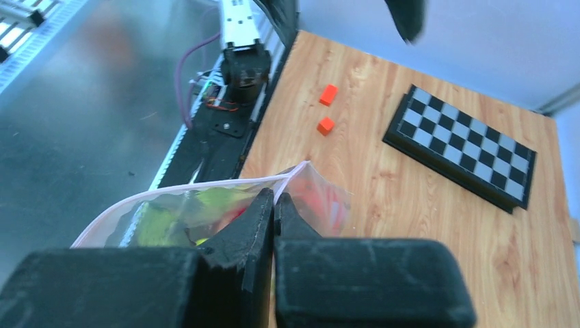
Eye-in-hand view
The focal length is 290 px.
Give an estimate of the overall length of the chessboard. Answer in centimetres.
The length of the chessboard is about 32.1 cm.
